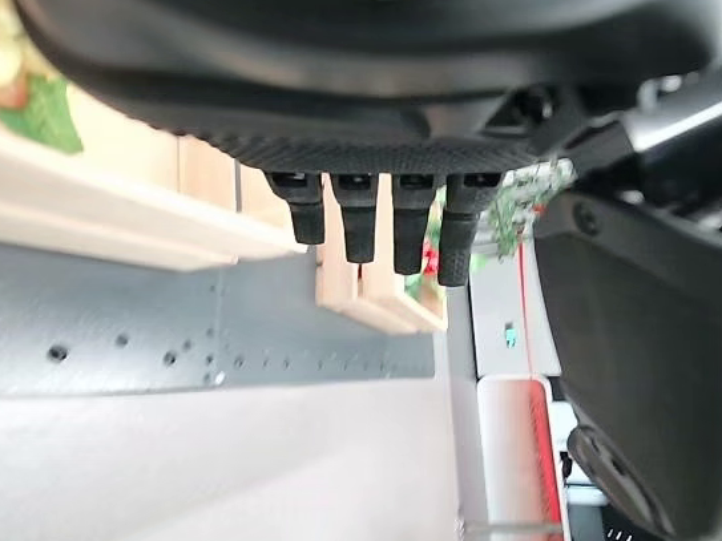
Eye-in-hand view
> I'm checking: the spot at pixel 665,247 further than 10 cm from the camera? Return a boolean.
False
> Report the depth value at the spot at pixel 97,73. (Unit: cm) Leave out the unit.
5.3
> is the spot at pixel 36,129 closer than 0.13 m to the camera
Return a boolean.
False
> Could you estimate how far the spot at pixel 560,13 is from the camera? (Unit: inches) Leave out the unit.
1.8
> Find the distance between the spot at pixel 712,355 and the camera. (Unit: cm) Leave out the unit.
5.8
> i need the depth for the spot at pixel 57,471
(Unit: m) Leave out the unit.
0.253
